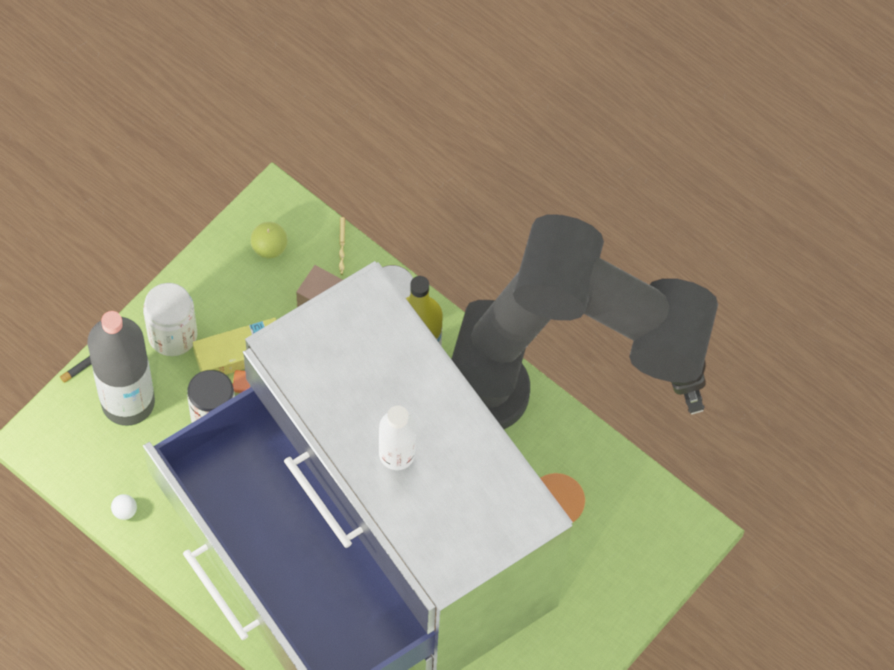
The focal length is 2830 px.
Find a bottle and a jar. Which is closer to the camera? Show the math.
Bottle: pixel (397, 438), depth ≈ 407.8 cm
Jar: pixel (170, 319), depth ≈ 452.6 cm
Compare the depths: 407.8 < 452.6
Answer: bottle
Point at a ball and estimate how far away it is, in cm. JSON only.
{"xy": [124, 507], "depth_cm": 448.0}
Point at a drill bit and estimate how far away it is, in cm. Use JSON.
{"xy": [342, 244], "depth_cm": 471.9}
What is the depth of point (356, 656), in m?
4.293
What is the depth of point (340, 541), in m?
4.370
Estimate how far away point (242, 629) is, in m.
4.248
